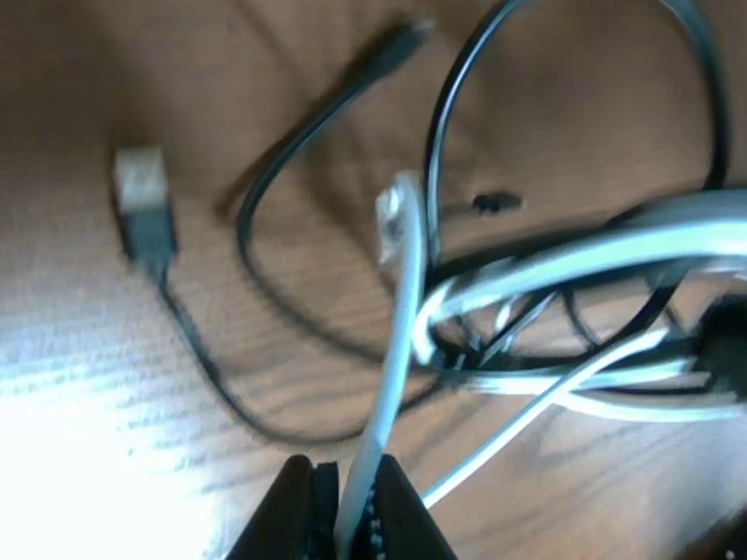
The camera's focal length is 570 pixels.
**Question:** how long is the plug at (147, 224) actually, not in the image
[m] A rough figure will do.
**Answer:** Approx. 0.04 metres

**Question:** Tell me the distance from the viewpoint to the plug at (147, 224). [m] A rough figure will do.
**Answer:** Approx. 0.16 metres

